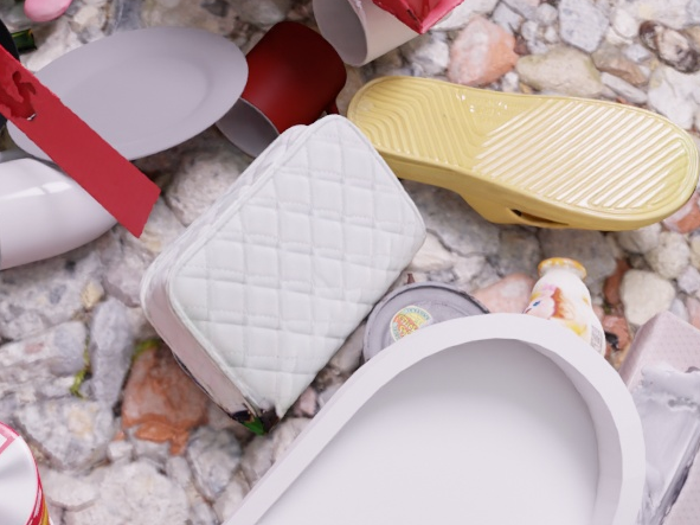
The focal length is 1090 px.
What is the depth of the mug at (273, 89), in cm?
82.9
